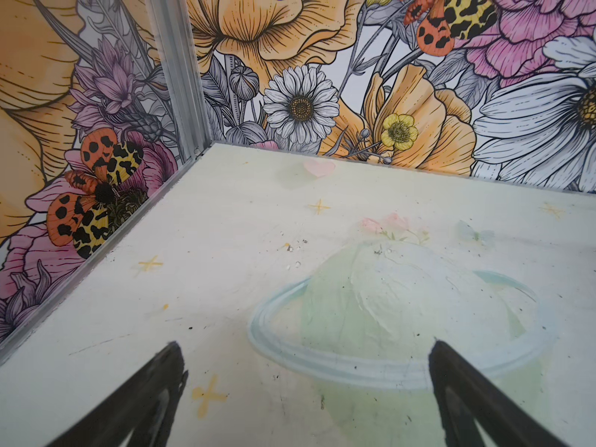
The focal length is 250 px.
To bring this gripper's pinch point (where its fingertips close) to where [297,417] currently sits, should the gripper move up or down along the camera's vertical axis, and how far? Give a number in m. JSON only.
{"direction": "down", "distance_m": 0.072}

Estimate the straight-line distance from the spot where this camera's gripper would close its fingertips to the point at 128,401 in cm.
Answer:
5.5

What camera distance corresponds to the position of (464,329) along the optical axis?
0.214 metres

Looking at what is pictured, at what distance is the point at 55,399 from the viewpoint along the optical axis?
17.7cm

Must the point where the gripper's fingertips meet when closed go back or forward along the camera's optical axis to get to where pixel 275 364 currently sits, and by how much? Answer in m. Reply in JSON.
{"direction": "forward", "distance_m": 0.098}

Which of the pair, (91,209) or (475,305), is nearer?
(475,305)

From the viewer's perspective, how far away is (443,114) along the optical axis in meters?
0.378

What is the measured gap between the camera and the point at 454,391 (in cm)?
8.2

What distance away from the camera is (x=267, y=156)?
41.8cm

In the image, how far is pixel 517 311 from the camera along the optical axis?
22.6cm

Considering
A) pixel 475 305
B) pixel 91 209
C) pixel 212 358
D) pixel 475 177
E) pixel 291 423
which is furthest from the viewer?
pixel 475 177

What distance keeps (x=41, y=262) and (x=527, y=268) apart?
1.675 feet

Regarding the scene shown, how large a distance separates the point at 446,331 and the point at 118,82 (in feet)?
1.454

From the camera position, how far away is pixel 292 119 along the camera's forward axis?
43.8 cm

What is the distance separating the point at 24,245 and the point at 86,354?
136mm

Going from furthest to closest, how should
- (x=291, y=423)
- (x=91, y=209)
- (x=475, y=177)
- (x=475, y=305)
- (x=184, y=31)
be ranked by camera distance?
1. (x=475, y=177)
2. (x=184, y=31)
3. (x=91, y=209)
4. (x=475, y=305)
5. (x=291, y=423)

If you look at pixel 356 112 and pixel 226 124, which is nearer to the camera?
pixel 356 112

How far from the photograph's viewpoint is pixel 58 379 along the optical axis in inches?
7.29

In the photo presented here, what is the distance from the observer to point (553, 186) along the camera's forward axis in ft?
1.340

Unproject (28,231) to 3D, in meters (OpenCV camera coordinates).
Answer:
(-0.257, 0.007, 0.252)

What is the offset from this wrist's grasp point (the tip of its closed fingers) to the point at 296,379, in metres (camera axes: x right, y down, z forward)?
(-0.004, 0.058, 0.090)

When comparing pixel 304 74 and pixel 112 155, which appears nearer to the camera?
pixel 112 155

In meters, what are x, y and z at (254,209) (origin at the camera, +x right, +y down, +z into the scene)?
(-0.055, -0.017, 0.322)

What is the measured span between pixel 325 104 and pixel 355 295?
0.992 ft

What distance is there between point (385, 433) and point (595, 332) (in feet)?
0.707

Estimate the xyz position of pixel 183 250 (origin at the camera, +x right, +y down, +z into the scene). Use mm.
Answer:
(-120, 26, 271)

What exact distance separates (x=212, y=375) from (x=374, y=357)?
0.122 m
